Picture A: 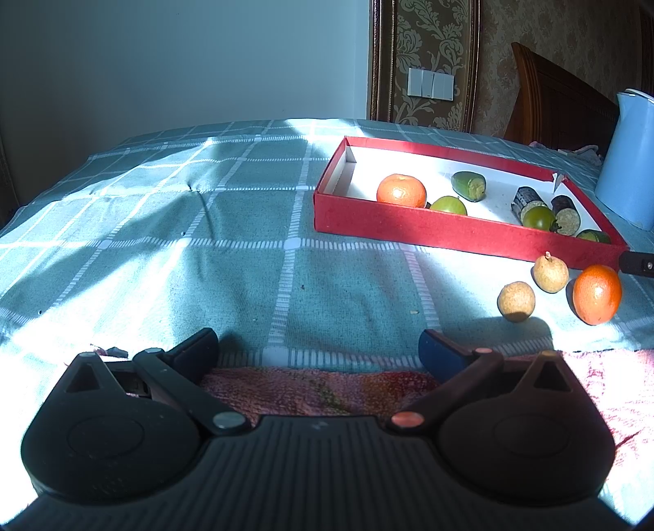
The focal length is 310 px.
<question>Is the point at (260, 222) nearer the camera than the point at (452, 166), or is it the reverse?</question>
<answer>the point at (260, 222)</answer>
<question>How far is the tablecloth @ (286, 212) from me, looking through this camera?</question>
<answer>26.8 cm</answer>
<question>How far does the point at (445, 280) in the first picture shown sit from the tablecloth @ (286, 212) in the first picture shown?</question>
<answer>14.7 cm</answer>
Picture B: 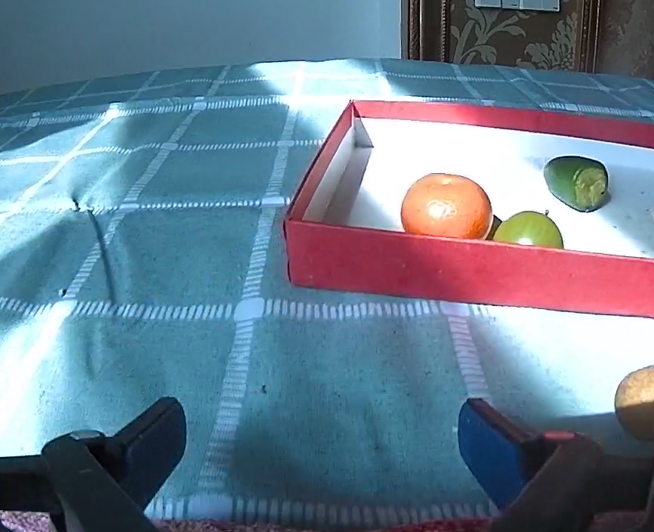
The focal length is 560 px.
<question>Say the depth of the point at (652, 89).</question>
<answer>59.5 cm</answer>
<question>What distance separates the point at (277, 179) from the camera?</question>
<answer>35.6 cm</answer>
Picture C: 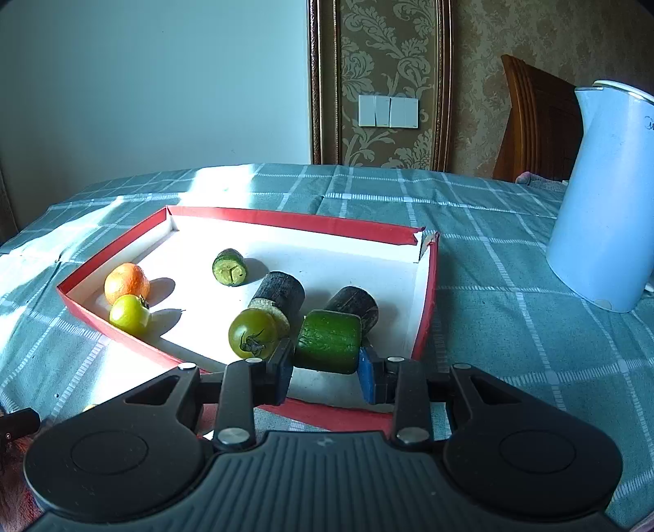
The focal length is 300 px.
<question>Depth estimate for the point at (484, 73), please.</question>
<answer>73.2 cm</answer>
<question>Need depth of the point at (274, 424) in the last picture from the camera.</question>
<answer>15.9 cm</answer>
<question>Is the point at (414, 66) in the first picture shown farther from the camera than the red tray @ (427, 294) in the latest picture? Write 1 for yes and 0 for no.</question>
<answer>1</answer>
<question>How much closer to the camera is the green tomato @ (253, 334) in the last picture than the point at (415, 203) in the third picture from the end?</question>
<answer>5.7 cm</answer>
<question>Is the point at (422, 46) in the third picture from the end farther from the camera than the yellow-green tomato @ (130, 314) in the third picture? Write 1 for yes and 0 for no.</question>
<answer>1</answer>
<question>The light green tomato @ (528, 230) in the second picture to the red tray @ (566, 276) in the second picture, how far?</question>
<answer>2.6 cm</answer>
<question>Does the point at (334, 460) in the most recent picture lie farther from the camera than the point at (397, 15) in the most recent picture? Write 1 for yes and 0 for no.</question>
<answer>0</answer>
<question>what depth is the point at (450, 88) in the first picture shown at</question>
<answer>79.5 cm</answer>
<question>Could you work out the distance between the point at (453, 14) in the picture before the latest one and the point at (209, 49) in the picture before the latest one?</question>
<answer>39.3 cm</answer>
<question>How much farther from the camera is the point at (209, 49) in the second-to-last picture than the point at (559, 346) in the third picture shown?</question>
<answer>63.7 cm</answer>
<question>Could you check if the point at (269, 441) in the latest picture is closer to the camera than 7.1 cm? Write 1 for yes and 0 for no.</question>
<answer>1</answer>
